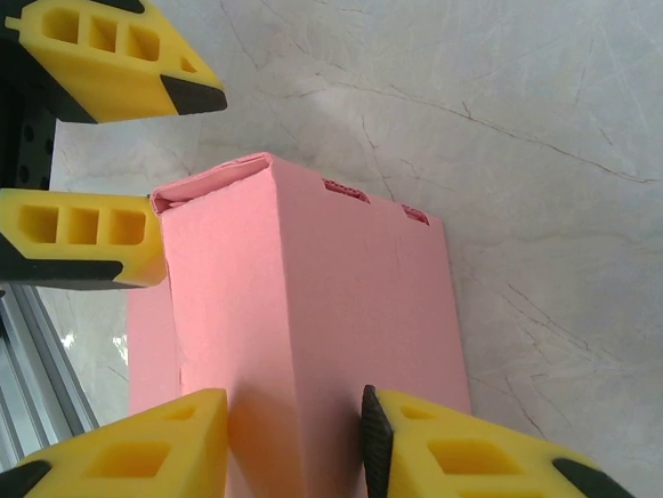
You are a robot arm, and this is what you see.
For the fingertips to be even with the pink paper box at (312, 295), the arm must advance 0.010 m.
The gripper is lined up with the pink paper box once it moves 0.002 m right and 0.023 m up.
